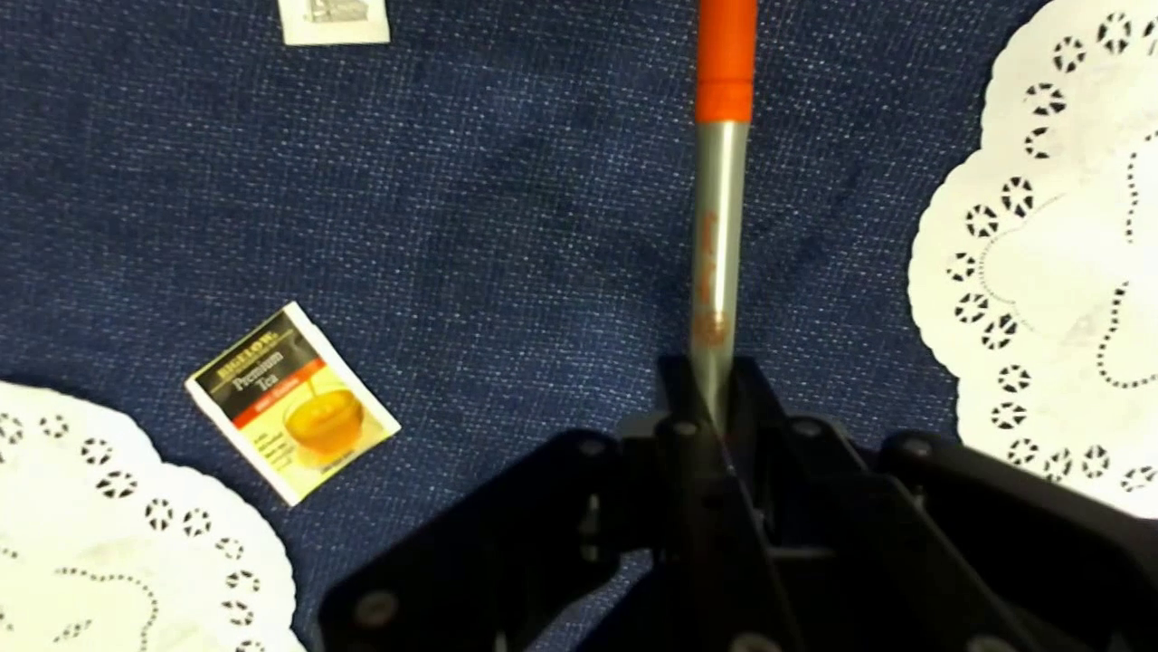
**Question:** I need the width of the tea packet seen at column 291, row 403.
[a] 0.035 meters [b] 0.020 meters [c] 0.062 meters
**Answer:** [c]

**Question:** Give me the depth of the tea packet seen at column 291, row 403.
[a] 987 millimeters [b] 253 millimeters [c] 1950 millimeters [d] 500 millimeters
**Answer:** [b]

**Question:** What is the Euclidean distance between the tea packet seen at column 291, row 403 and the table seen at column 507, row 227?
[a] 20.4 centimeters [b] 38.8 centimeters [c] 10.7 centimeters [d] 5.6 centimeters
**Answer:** [c]

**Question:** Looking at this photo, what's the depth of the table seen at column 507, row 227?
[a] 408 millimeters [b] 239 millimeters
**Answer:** [b]

